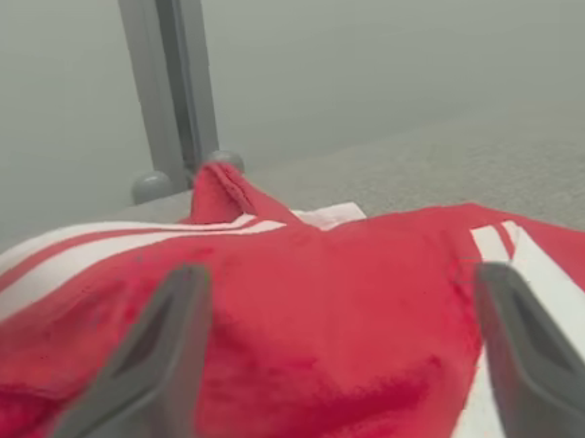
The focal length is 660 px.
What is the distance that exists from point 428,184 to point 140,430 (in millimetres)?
283

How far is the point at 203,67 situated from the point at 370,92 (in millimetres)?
184

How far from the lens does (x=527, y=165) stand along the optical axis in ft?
1.155

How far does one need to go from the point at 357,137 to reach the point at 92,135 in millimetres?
276

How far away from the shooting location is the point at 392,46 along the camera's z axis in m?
0.687

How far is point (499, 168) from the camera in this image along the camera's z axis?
13.86 inches

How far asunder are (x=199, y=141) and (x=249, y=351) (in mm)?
513

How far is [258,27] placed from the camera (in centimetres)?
62.3

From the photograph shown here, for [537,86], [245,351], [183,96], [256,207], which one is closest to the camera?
[245,351]

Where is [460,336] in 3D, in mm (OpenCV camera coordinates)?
(48, 34, 190)

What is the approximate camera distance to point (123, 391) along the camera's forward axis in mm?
77

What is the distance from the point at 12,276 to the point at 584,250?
0.182 metres

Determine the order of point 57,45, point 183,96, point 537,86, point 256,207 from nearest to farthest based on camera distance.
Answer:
point 256,207 → point 57,45 → point 183,96 → point 537,86

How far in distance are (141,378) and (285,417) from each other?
0.094m

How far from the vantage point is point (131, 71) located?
589mm

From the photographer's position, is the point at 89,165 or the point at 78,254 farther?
the point at 89,165

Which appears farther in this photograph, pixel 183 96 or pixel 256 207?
pixel 183 96

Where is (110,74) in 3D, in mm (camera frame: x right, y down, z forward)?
(-155, -124, 581)

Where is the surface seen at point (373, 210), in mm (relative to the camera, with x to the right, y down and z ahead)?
(39, -4, 320)

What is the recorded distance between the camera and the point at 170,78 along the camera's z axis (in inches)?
24.23

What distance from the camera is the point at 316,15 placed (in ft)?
2.091

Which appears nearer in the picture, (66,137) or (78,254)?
(78,254)

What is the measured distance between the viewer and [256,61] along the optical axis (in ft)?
2.097
